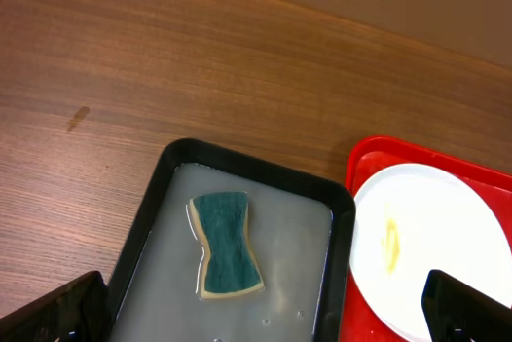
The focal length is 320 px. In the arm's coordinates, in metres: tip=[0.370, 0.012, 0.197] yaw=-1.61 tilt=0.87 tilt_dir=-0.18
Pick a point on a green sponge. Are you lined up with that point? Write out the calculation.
Green sponge: at (230, 279)
Going straight down, the gripper lands at: (224, 302)
Offset right in the picture ~ 0.001 m
Offset up in the picture ~ 0.018 m
Picture right, in the arm's axes = (cos(yaw), sin(yaw)) = (cos(-1.61), sin(-1.61)) = (-0.039, -0.999)
Picture up, in the arm's axes = (-sin(yaw), cos(yaw)) = (0.999, -0.039)
Move = offset right * picture right + offset up * picture up = 0.001 * (-0.039, -0.999) + 0.018 * (0.999, -0.039) = (0.018, -0.002) m
Goal = tip + move = (0.370, 0.012) + (0.018, -0.002) = (0.388, 0.010) m
Length of the move = sqrt(0.018**2 + (-0.002)**2) = 0.018 m
Lined up (within 0.02 m)? 0.018 < 0.02, so yes
